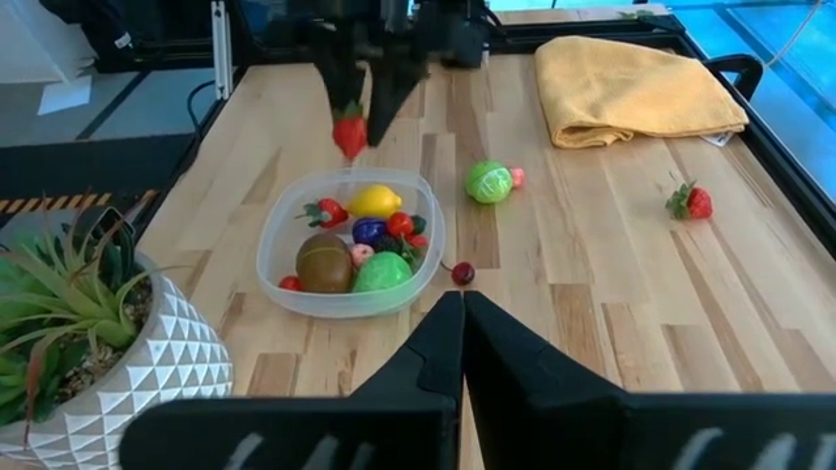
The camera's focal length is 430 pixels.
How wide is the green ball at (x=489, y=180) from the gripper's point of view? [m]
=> approx. 0.049 m
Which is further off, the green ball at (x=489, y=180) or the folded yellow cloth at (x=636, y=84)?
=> the folded yellow cloth
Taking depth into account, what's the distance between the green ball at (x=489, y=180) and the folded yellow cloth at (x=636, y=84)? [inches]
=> approx. 10.6 in
